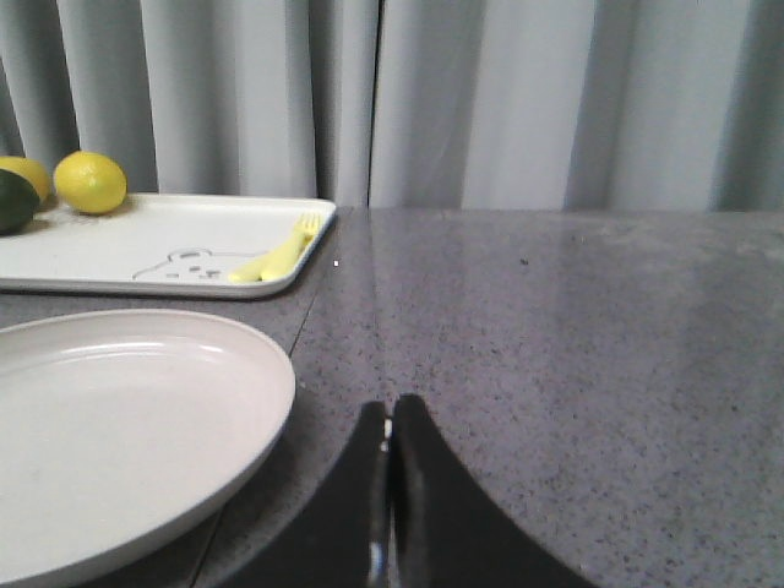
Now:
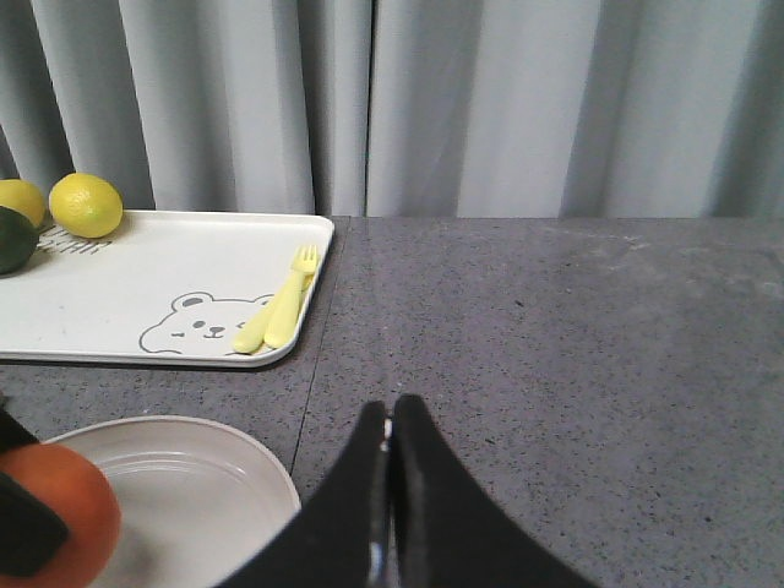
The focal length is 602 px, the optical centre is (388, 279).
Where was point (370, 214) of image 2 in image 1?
[373, 205]
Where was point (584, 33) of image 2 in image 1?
[581, 24]
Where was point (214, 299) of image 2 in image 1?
[212, 253]
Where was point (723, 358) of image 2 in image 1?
[738, 299]
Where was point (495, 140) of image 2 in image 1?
[497, 133]
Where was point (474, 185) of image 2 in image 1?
[477, 180]
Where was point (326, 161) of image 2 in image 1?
[330, 153]
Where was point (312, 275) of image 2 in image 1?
[311, 239]
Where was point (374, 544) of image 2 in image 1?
on the gripper
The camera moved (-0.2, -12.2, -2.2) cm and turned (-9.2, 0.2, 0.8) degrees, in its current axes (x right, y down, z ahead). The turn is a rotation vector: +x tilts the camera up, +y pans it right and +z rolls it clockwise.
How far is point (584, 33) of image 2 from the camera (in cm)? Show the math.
In image 1: (581, 24)
Lens distortion: small
Corrected for the turn = (581, 24) rotated by (9.2, -0.2, -0.8) degrees = (591, -102)
Shift in y = -102 − 33 = -135 px
Pixels from centre = -102 − 279 = -381 px
Depth = (focal length × move down − pixels from centre × move ahead) / shift = (602 × (-12.2) − (-381) × (-2.2)) / (-135) = (-7344.4 − 838.2) / (-135) = -8182.6 / (-135) = 60.6 cm
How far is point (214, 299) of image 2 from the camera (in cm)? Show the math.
In image 1: (212, 253)
Lens distortion: small
Corrected for the turn = (212, 253) rotated by (9.2, -0.2, -0.8) degrees = (205, 157)
Shift in y = 157 − 299 = -142 px
Pixels from centre = 157 − 279 = -122 px
Depth = (focal length × move down − pixels from centre × move ahead) / shift = (602 × (-12.2) − (-122) × (-2.2)) / (-142) = (-7344.4 − 268.4) / (-142) = -7612.8 / (-142) = 53.6 cm
